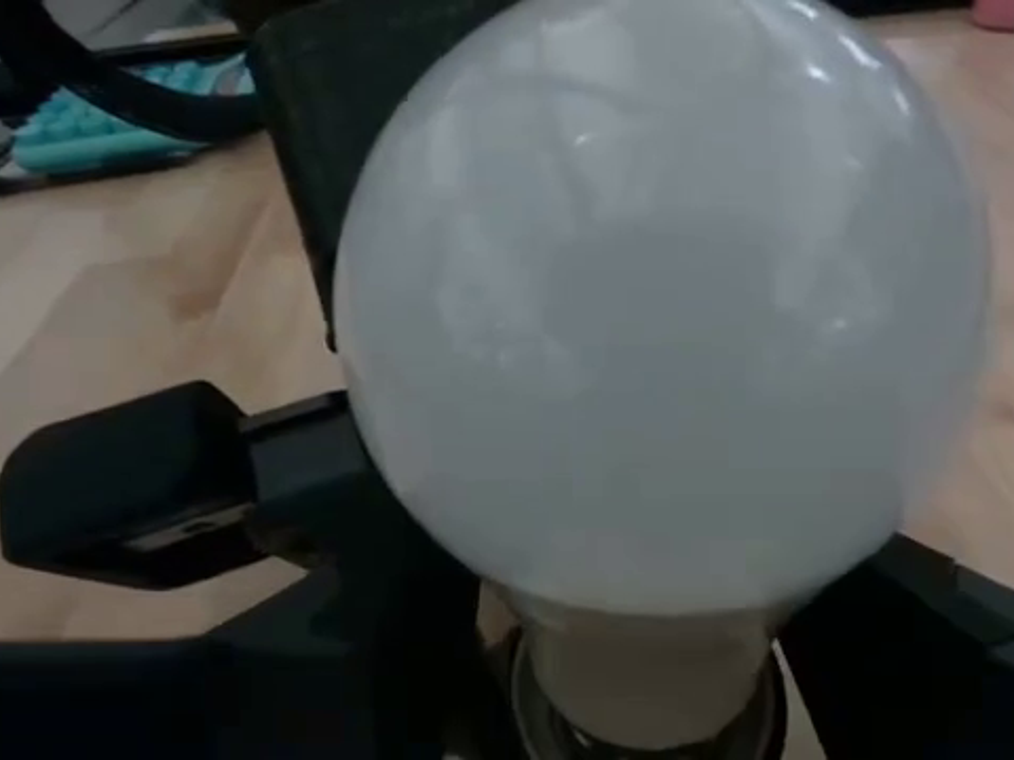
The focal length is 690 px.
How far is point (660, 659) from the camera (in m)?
0.074
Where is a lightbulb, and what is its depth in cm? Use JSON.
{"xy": [662, 271], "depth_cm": 5.4}
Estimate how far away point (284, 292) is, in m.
0.315
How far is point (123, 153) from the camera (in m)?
0.418
